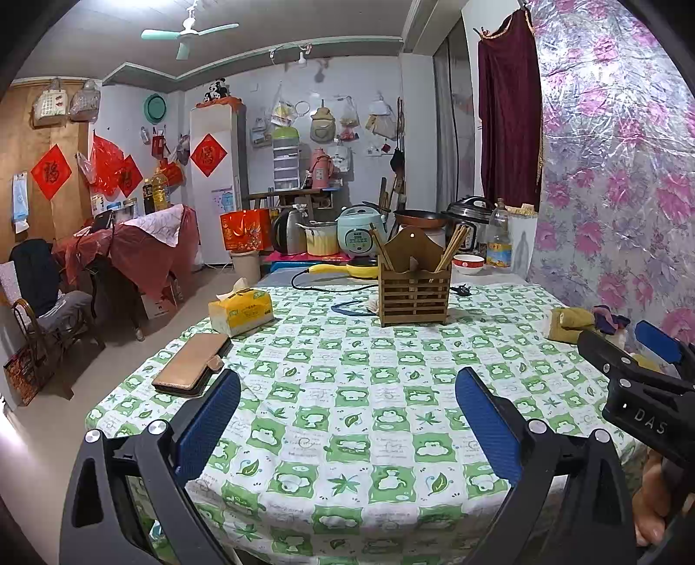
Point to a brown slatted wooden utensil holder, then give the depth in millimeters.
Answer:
(414, 288), 523 millimeters

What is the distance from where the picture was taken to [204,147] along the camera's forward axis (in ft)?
6.752

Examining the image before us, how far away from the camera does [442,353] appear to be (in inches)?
17.12

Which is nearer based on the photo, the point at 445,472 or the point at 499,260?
the point at 445,472

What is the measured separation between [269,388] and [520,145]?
121.3cm

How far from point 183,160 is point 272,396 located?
3.091m

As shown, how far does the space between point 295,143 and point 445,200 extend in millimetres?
1502

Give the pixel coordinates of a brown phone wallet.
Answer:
(193, 364)

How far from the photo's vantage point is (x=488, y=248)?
3.109ft

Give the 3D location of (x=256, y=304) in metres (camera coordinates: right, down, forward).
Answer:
(-0.193, 0.018, 0.532)

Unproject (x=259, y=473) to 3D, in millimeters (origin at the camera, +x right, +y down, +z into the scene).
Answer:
(-89, 177, 214)

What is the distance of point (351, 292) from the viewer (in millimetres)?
742

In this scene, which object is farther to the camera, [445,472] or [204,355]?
[204,355]

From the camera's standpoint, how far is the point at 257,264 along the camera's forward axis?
2142 mm

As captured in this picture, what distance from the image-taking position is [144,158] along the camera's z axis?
6.336 ft

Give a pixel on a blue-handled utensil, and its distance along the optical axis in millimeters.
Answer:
(349, 307), 639 millimeters

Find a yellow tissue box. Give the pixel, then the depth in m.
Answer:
[240, 310], 0.502 m

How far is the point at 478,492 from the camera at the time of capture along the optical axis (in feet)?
0.589

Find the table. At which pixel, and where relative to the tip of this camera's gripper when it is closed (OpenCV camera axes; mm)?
[369, 434], offset (23, 122, 142)

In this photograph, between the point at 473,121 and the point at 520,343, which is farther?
the point at 473,121

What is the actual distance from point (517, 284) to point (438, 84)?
2.295 m

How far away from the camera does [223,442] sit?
0.247 metres
